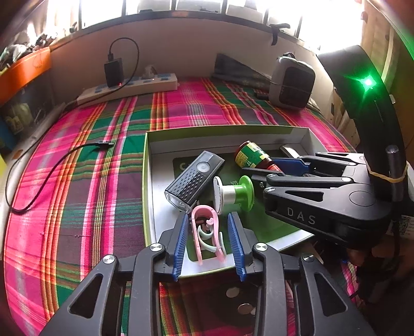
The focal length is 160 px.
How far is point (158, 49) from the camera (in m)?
0.319
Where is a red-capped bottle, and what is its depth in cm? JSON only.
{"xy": [251, 156], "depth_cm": 16.0}
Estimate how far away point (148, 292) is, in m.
0.047
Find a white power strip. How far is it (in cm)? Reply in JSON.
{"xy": [129, 88], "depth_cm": 28.9}
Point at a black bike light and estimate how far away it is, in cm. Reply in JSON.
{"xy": [193, 178], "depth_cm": 14.1}
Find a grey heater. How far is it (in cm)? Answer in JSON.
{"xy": [292, 80], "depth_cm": 27.3}
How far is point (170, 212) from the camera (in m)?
0.143
